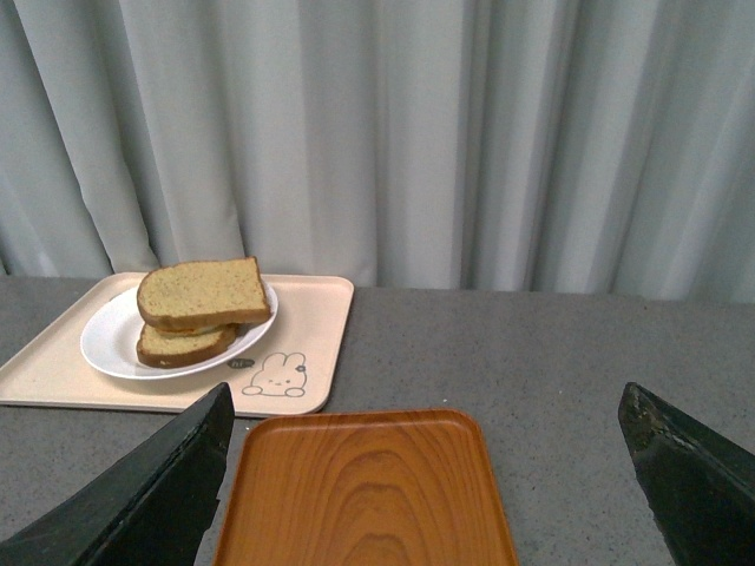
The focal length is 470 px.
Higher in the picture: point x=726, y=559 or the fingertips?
the fingertips
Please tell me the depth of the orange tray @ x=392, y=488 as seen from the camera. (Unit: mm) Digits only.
397
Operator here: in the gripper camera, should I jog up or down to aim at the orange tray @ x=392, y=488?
down
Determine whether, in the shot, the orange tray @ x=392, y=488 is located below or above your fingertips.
below
